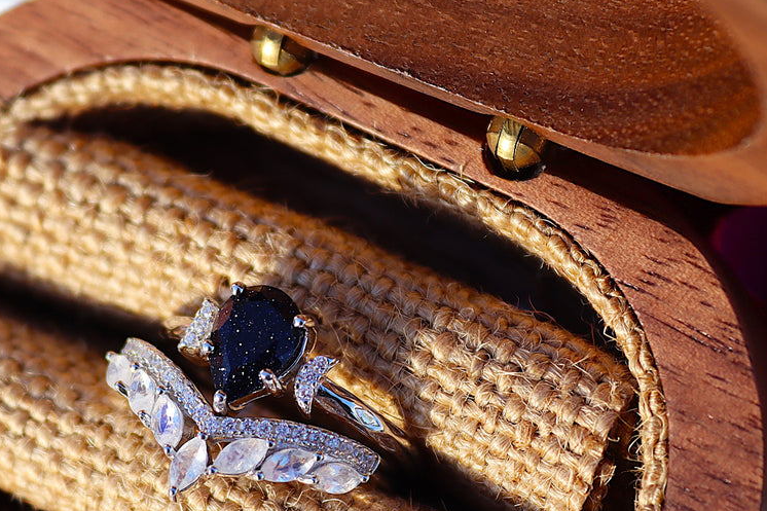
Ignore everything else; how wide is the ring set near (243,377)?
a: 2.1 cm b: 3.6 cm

a

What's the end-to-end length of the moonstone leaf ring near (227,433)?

1.9 cm

